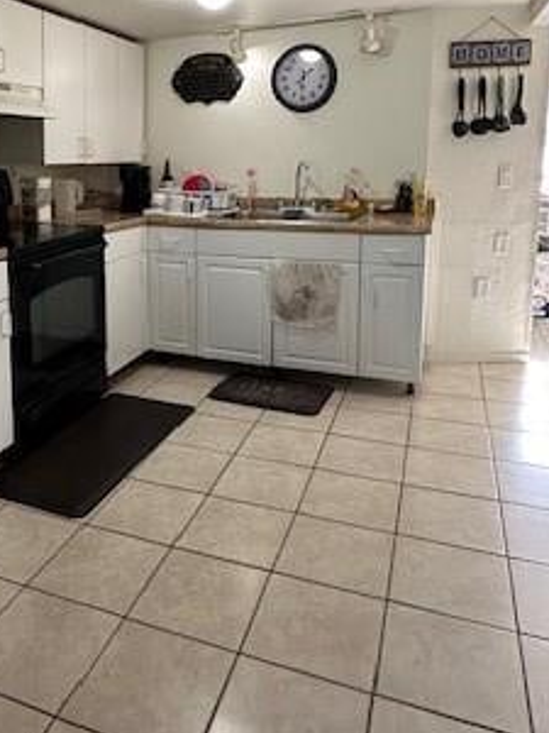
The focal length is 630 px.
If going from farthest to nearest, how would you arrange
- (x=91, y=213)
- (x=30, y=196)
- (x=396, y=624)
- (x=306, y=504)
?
1. (x=91, y=213)
2. (x=30, y=196)
3. (x=306, y=504)
4. (x=396, y=624)

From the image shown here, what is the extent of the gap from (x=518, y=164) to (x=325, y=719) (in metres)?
2.98

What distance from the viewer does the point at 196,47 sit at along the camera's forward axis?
3607mm

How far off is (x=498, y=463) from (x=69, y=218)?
2.27 m

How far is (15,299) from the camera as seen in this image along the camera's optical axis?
2.34m

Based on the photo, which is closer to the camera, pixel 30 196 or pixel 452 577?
pixel 452 577

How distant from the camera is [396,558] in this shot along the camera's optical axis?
87.3 inches

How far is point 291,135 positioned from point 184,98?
74 centimetres

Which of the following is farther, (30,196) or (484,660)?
(30,196)

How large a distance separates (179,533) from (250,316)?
4.88ft

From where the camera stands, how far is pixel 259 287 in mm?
3391

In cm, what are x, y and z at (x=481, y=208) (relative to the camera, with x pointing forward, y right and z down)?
(368, 114, -93)

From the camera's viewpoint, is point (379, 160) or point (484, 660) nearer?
point (484, 660)

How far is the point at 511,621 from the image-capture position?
2004mm

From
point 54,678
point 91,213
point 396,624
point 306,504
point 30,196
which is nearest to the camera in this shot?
point 54,678

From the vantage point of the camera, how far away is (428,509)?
250 cm

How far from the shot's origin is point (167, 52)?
12.1 ft

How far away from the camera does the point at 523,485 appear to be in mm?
2698

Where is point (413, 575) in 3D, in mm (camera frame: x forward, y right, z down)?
(2145, 389, 585)

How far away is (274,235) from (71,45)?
146 cm

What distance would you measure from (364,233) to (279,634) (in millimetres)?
1935

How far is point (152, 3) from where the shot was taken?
109 inches

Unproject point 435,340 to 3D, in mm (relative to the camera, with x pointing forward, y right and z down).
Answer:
(3985, 919, -209)
